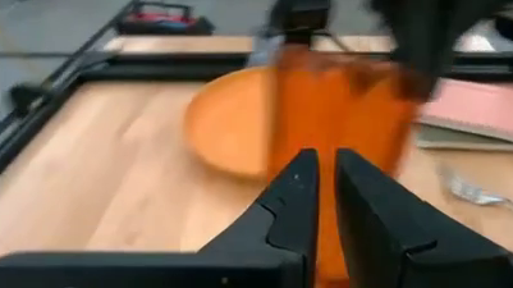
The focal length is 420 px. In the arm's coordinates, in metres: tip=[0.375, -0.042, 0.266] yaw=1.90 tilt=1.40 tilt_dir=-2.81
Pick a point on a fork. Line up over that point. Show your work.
Fork: pixel (462, 188)
Going straight down, the gripper lands: below the image
Offset right in the image: about 0.172 m
Offset up in the image: about 0.273 m
Image right, in the arm's axes = (cos(yaw), sin(yaw)) = (cos(1.90), sin(1.90)) = (-0.323, 0.946)
Image up, in the arm's axes = (-sin(yaw), cos(yaw)) = (-0.946, -0.323)
Move = offset right * image right + offset up * image up = 0.172 * (-0.323, 0.946) + 0.273 * (-0.946, -0.323) = (-0.314, 0.075) m
Goal = tip + move = (0.375, -0.042) + (-0.314, 0.075) = (0.061, 0.033) m
Length of the move = sqrt((-0.314)^2 + 0.075^2) = 0.323 m
Lined up already (within 0.02 m)? 0.323 >= 0.02, so no
